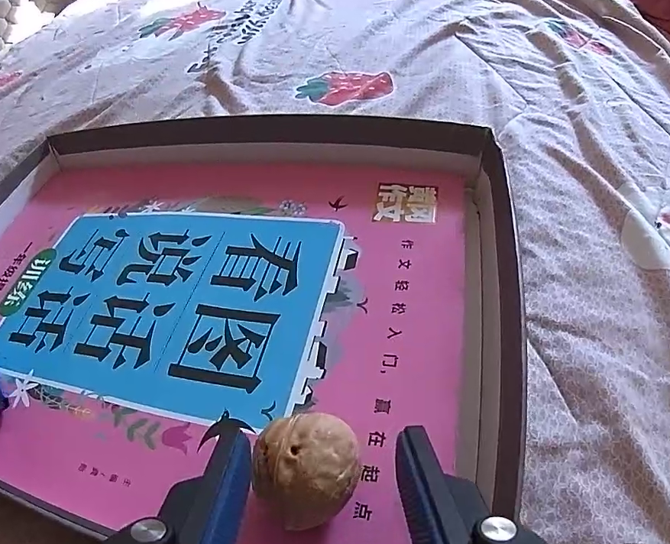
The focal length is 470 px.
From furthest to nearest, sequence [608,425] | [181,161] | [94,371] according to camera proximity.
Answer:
[181,161] → [94,371] → [608,425]

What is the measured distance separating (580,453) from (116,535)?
146 millimetres

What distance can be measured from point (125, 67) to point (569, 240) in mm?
439

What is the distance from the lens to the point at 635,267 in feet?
0.646

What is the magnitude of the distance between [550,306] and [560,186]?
0.093 metres

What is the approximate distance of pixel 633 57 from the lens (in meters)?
0.382

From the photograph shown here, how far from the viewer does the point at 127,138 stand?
0.285m

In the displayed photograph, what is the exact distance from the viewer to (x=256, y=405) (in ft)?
0.529

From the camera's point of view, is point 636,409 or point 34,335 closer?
point 636,409

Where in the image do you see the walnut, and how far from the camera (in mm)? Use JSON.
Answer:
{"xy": [306, 469], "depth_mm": 115}

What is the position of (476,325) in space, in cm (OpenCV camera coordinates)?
(5.5, 2.0, 17.5)

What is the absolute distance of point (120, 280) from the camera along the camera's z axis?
8.38 inches

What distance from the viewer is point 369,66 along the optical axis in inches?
14.33

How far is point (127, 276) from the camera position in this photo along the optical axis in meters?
0.214

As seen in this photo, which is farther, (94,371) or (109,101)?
(109,101)

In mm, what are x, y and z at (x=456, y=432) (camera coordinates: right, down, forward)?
(41, 53, 147)

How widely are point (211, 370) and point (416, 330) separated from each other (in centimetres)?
8.1

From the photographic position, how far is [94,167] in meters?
0.296
